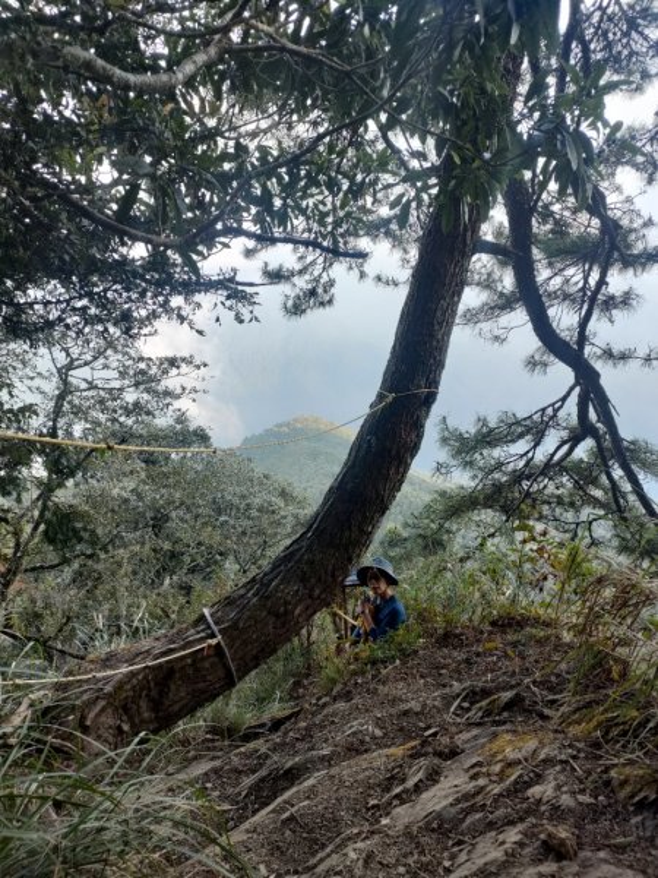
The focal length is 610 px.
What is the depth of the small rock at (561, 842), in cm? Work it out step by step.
Endpoints: (541, 842), (577, 842)
Actual span ~ 6.0 cm
Span in pixels = 577 - 541 = 36 px
Distance = focal length * actual span / span in pixels = 610 * 6.0 / 36 = 101.7 cm
